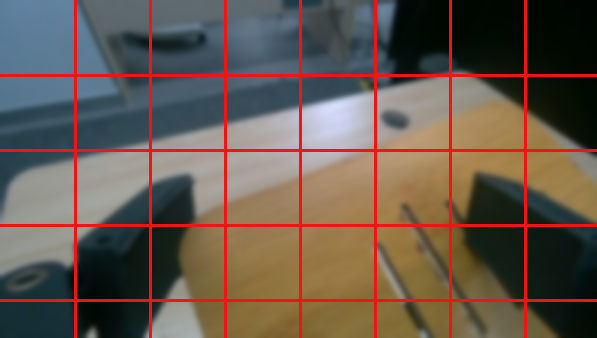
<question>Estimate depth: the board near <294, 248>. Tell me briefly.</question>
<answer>3.3 inches or so.</answer>
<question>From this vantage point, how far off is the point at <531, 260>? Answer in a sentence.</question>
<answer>The depth is 2.6 inches.</answer>
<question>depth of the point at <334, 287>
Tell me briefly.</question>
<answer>Roughly 3.2 inches from the viewpoint.</answer>
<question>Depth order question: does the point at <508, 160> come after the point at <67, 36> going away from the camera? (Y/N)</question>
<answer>N</answer>
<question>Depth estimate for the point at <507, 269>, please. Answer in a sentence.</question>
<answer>Its depth is about 2.9 inches.</answer>
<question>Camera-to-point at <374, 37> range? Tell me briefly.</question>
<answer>Around 74.3 inches.</answer>
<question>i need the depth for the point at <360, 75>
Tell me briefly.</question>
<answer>Roughly 67.4 inches from the viewpoint.</answer>
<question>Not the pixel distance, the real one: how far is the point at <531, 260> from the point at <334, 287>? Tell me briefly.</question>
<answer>approx 1.8 inches</answer>
